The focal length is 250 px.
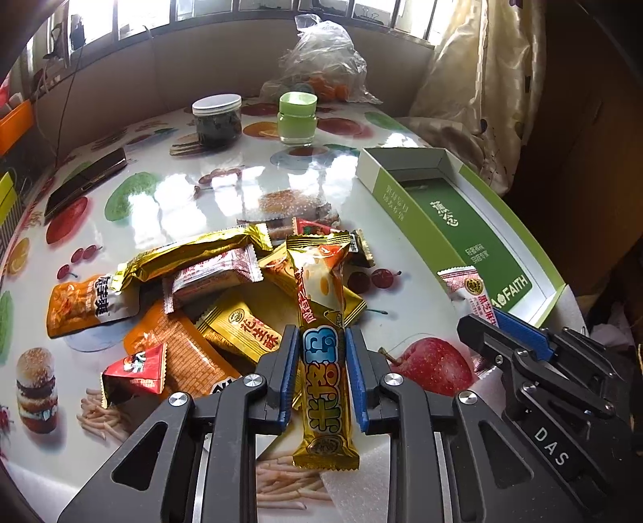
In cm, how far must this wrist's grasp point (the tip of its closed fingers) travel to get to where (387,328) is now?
6.2

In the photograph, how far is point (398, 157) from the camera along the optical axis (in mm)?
266

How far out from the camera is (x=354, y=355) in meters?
0.095

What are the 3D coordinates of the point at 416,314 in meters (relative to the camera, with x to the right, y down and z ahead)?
(0.074, 0.033, 0.177)

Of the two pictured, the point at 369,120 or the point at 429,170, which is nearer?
the point at 429,170

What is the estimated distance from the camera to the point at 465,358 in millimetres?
159

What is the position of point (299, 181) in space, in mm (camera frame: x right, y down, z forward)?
(-22, -95, 253)

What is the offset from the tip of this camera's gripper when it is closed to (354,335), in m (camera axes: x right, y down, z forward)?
(0.016, -0.005, -0.022)

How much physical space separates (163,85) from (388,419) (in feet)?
2.112

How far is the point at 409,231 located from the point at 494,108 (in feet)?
1.930

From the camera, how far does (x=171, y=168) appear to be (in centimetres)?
25.2

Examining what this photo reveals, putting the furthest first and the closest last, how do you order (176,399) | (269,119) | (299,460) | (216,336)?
(269,119) > (216,336) > (299,460) > (176,399)

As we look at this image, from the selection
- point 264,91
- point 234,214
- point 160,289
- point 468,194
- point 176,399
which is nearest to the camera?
point 176,399

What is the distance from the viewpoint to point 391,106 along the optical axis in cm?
60.9

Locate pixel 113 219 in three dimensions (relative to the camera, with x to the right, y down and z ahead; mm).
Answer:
(-224, -55, 195)

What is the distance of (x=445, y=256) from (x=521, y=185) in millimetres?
783

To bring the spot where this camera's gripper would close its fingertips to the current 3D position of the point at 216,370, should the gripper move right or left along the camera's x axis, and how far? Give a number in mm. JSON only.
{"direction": "left", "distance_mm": 62}

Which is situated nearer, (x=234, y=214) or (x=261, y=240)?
(x=261, y=240)

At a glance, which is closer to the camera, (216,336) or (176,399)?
(176,399)

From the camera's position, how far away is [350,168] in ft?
0.915

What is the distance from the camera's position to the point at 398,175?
27.5 centimetres

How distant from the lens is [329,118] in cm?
37.9

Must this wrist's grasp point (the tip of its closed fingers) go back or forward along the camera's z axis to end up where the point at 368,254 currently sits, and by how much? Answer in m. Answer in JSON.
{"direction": "forward", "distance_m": 0.063}

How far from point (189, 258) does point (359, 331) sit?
0.424ft

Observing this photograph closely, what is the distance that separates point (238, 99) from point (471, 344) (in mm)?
366

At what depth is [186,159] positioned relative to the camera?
0.867 ft

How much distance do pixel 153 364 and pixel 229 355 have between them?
5.1 centimetres
